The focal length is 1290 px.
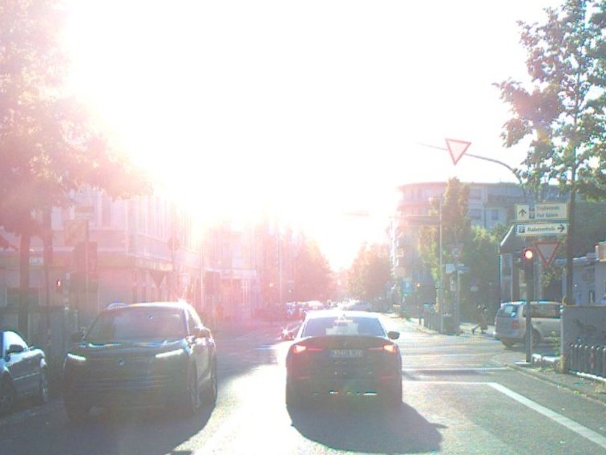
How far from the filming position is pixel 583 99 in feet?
100

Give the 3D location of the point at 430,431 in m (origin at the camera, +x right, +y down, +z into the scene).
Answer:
(1.59, 2.43, 16.08)

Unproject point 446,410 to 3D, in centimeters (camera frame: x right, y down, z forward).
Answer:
(217, 264, 1939)

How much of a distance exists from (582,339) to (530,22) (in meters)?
7.94

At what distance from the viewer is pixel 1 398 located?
20.2 metres

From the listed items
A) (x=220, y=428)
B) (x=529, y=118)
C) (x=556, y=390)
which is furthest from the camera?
(x=529, y=118)

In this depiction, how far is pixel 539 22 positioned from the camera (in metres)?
32.0

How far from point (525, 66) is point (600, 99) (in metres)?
2.18

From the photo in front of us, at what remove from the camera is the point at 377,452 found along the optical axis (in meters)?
13.7

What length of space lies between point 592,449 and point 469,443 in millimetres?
1443

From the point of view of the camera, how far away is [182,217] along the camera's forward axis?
78.5m

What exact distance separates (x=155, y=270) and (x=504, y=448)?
5238 centimetres

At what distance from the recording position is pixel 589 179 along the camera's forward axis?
30.9m

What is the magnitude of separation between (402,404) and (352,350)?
1.33 m

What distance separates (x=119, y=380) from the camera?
18.5m

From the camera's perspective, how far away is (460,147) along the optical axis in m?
36.7

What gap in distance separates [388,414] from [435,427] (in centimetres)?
207

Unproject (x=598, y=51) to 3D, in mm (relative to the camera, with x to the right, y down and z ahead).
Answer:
(6975, -3943, 30356)

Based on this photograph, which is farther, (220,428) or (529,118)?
(529,118)

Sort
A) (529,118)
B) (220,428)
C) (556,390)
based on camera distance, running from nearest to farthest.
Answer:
(220,428) → (556,390) → (529,118)

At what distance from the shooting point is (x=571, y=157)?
103ft

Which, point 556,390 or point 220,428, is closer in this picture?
point 220,428
